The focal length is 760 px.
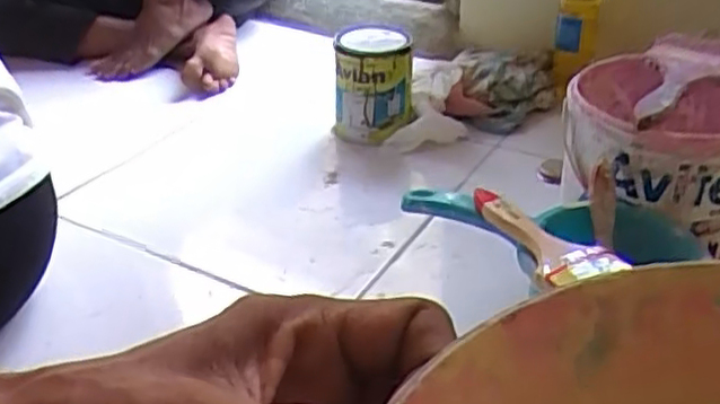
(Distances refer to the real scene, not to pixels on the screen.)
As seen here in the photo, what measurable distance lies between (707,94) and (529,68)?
41.0 centimetres

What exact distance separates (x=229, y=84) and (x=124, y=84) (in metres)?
0.17

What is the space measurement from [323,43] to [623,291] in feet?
4.03

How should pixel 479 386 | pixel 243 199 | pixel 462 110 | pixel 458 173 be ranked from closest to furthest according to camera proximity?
pixel 479 386 → pixel 458 173 → pixel 462 110 → pixel 243 199

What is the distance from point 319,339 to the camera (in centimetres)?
19.4

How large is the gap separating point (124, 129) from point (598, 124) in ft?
2.77

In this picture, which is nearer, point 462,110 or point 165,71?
point 462,110

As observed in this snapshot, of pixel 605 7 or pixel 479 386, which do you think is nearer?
pixel 479 386

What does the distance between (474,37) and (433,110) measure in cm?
31.6

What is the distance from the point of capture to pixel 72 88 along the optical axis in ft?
4.18

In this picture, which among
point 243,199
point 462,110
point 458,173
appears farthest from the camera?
point 243,199

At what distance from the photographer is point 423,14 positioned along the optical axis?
1252 millimetres

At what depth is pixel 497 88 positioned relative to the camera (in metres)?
1.03

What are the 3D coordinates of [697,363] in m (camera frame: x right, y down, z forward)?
(0.085, 0.041, 0.192)

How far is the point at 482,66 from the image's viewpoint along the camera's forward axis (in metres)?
1.05

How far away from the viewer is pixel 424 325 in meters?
0.20

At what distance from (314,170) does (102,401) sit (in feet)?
2.73

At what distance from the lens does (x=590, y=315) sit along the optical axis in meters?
0.18

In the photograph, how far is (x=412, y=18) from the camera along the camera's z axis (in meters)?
1.26

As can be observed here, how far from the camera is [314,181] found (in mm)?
1003

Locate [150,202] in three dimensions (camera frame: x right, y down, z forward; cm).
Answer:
(-35.5, 0.1, 129.7)

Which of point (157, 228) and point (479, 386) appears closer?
point (479, 386)

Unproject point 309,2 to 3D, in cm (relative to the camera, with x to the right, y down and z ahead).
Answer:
(-9.4, -37.2, 142.7)
